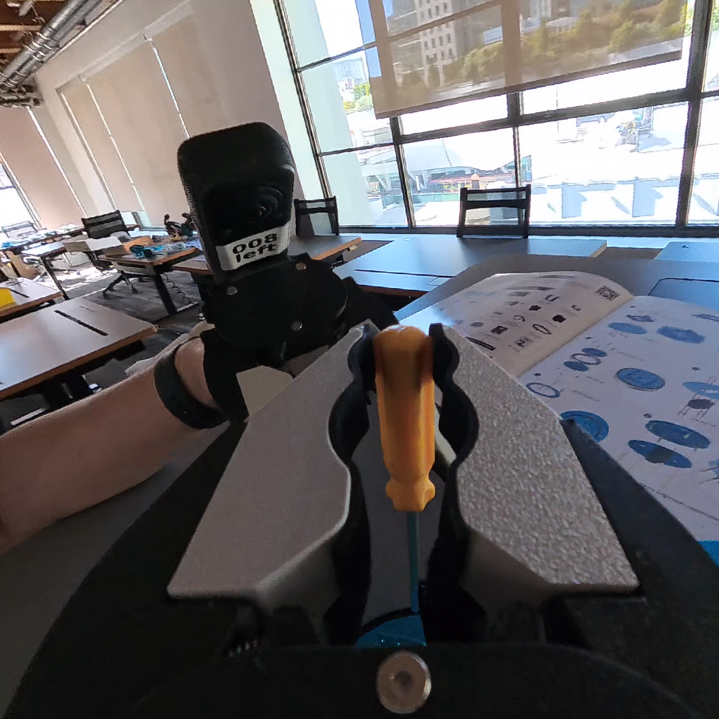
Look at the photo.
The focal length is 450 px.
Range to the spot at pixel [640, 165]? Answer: It's roughly 2.976 meters from the lens.
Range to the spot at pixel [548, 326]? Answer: It's roughly 0.435 meters from the lens.
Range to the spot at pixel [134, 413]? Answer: It's roughly 0.338 meters from the lens.
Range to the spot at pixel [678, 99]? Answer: It's roughly 2.648 meters from the lens.
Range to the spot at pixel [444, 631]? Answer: It's roughly 0.203 meters from the lens.
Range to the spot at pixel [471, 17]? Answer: It's roughly 3.300 meters from the lens.
